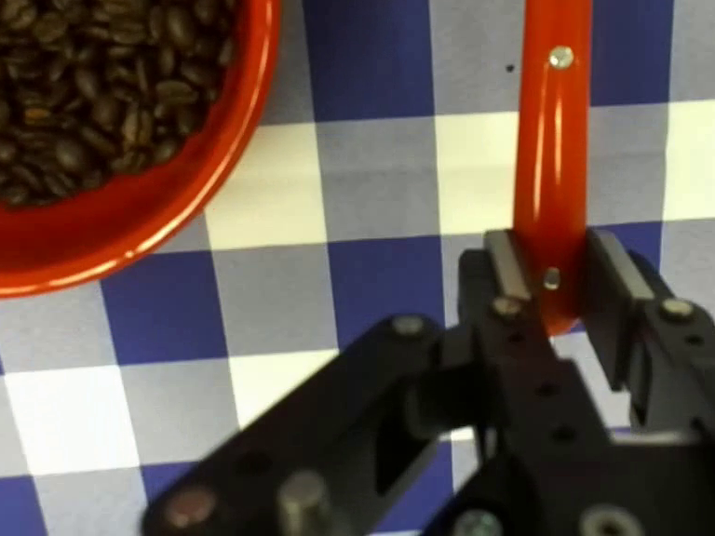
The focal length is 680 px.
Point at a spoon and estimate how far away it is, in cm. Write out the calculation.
Position in the image: (552, 117)
Endpoints: (520, 98), (589, 101)
Apparent span = √((589 - 520)² + (101 - 98)²) = 69 px
Actual span ≈ 1.6 cm
Distance from the camera = focal length · actual span / apparent span = 680 · 1.6 / 69 = 15.8 cm
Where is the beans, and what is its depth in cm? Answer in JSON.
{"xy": [32, 24], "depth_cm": 19.9}
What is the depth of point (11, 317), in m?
0.244
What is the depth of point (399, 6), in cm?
21.9
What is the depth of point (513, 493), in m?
0.087
